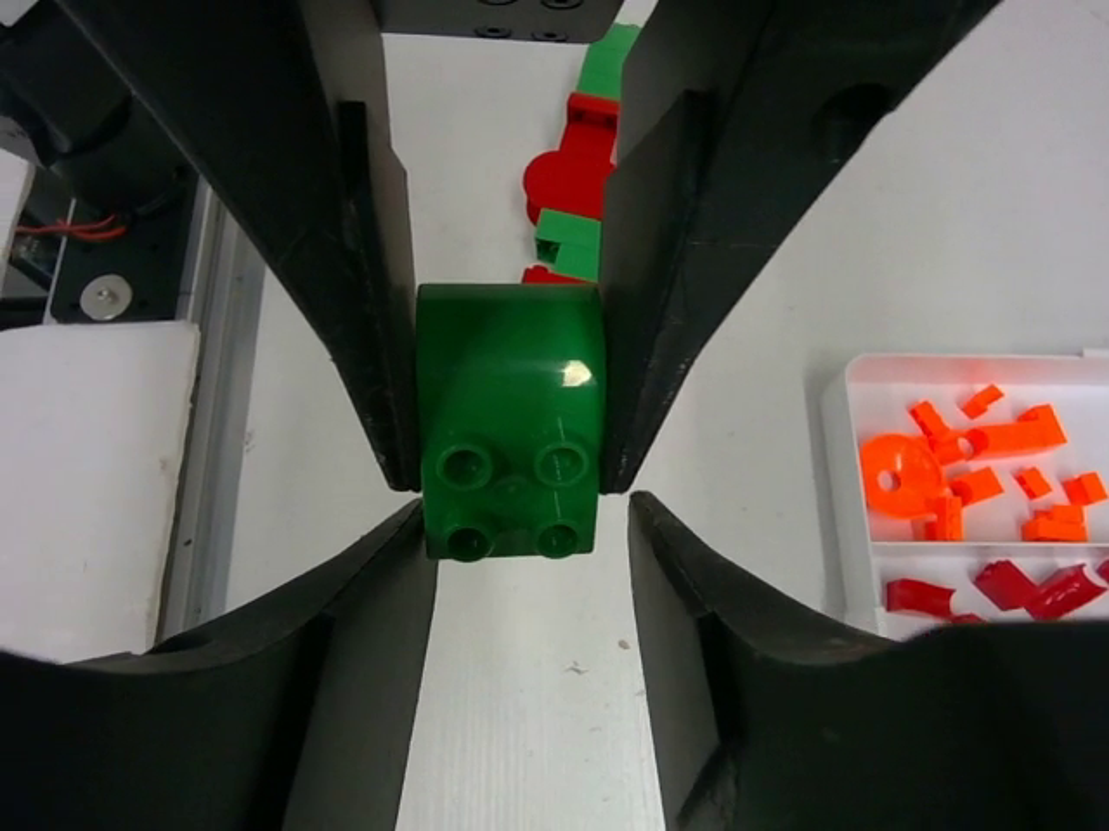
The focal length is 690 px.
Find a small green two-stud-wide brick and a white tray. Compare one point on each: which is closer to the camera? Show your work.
Small green two-stud-wide brick: pixel (510, 355), depth ~ 11.6 cm
White tray: pixel (869, 402), depth ~ 39.4 cm
Comparison: 11.6 < 39.4
Closer to the camera: small green two-stud-wide brick
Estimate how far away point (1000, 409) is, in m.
0.392
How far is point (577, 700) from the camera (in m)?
0.342
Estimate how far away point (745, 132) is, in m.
0.072
